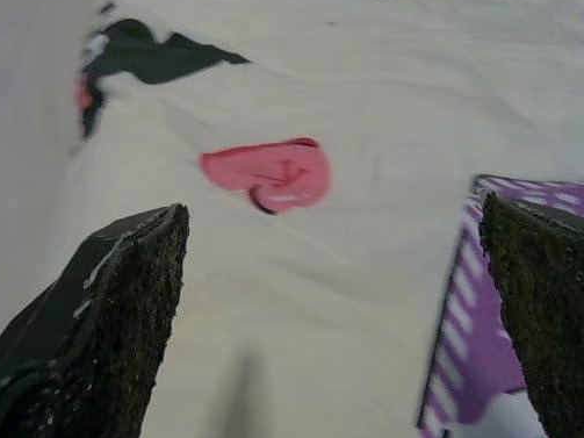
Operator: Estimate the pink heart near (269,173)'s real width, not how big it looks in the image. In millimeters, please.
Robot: Approx. 64 millimeters
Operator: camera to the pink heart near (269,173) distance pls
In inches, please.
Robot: Approx. 10.7 inches
